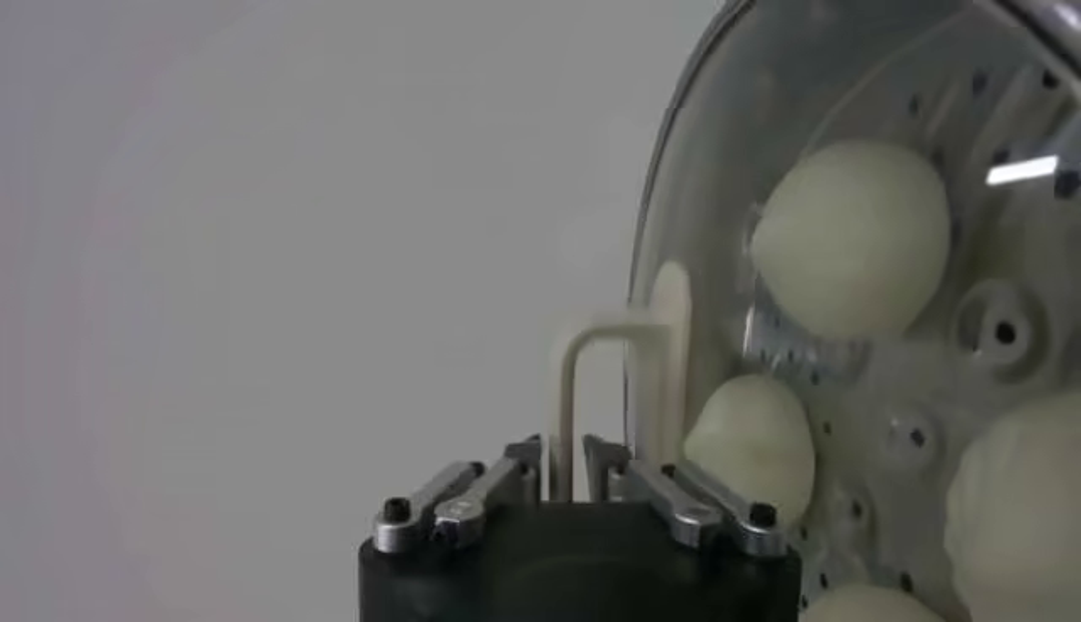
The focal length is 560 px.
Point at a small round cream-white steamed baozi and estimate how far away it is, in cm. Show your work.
Pixel: (848, 239)
Edge pixels: (827, 336), (876, 141)
Size in the image = √((876 - 827)² + (336 - 141)²) = 201 px
Actual size ≈ 6.9 cm
Distance = focal length · actual size / size in the image = 560 · 6.9 / 201 = 19.2 cm
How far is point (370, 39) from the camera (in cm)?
46.5
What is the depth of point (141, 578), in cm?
48.5
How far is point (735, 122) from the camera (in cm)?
23.5
